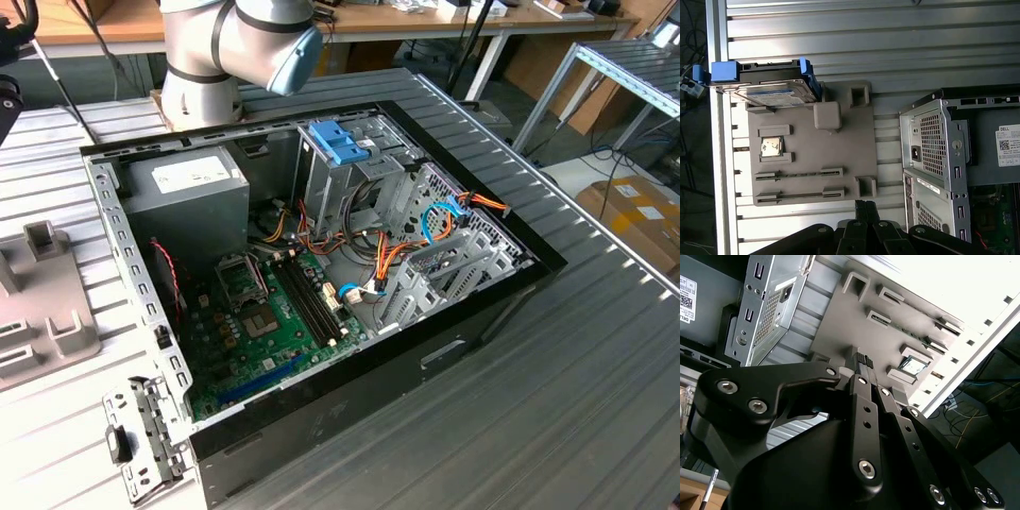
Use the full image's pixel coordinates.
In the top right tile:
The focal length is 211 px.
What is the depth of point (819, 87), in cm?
32.6
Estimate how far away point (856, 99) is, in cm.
36.0
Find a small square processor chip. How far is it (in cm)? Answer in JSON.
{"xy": [771, 148], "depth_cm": 35.3}
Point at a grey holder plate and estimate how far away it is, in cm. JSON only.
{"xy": [840, 154], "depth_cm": 36.5}
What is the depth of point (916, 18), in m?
0.384
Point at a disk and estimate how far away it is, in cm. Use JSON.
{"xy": [773, 93], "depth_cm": 26.1}
